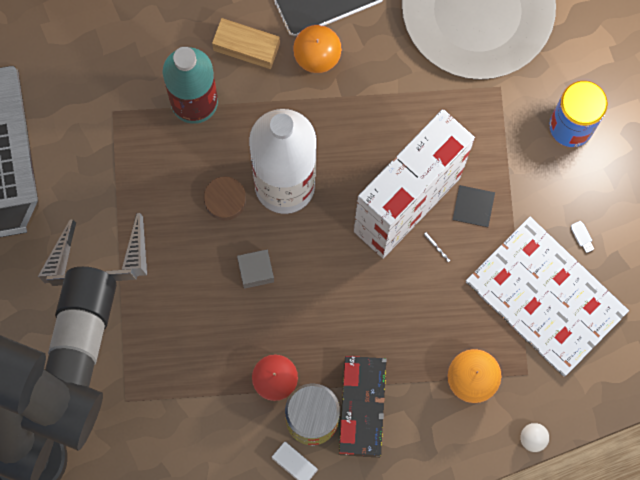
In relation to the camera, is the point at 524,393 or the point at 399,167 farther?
the point at 524,393

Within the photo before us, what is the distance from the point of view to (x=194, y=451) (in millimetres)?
2405

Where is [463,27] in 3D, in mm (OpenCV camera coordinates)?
(213, -315, 2537)

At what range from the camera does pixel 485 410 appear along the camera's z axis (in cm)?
242.0

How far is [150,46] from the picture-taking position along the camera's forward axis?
2.531 metres

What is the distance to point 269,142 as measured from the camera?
7.265 ft

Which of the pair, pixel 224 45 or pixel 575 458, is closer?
pixel 224 45

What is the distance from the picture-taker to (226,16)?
8.339ft

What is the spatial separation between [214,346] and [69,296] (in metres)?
0.325

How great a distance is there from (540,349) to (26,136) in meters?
0.803

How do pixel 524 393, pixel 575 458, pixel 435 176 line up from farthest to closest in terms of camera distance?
1. pixel 575 458
2. pixel 524 393
3. pixel 435 176

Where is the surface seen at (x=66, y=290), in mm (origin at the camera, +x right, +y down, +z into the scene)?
(-323, 64, 2178)

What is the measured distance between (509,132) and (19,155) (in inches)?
28.14

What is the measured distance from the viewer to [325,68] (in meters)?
2.484

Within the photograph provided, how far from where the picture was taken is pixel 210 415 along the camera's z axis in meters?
2.416

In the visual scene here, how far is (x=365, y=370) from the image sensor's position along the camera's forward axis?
2.391 metres

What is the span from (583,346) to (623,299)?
0.094 metres
